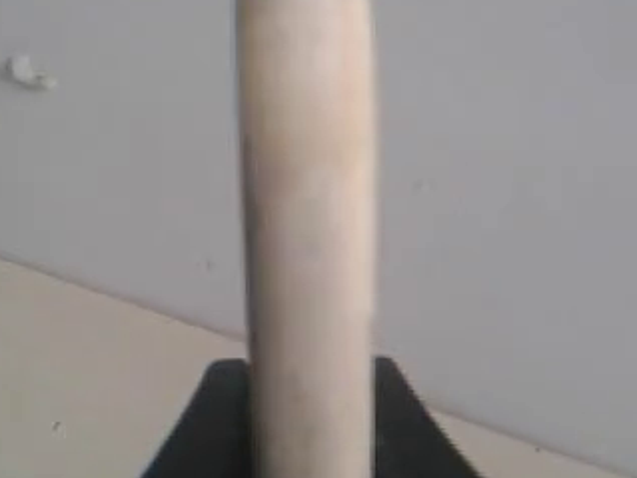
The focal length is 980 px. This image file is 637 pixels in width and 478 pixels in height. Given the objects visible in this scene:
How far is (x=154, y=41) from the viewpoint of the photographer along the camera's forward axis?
0.372 meters

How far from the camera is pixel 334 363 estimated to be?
84mm

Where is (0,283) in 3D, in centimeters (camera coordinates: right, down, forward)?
(-15.9, 2.2, 49.2)

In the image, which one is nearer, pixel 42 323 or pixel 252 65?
pixel 252 65

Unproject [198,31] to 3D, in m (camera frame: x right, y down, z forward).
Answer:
(-0.045, -0.077, 0.361)

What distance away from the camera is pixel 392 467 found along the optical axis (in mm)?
92

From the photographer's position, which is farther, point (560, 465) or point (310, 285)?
point (560, 465)

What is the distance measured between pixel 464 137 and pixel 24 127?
202 mm

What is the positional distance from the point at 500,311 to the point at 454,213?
0.050 m

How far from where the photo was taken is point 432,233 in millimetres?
383

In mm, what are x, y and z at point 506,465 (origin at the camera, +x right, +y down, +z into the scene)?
(80, 96, 436)

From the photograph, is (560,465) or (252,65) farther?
(560,465)

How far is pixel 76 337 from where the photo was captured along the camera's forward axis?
1.543ft

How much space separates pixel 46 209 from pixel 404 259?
0.178 metres

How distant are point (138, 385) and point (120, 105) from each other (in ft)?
0.431

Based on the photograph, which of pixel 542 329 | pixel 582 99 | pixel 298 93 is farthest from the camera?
pixel 542 329

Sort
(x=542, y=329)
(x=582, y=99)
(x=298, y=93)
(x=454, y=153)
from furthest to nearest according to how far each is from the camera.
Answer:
(x=542, y=329) > (x=454, y=153) > (x=582, y=99) > (x=298, y=93)

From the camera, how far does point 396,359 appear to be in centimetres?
44.2

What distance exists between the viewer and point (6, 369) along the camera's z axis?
455 mm

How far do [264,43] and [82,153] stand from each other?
36.8 cm

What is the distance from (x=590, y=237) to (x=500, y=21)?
9.0 centimetres

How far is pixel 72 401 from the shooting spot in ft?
1.460

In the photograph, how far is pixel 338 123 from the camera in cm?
7.8
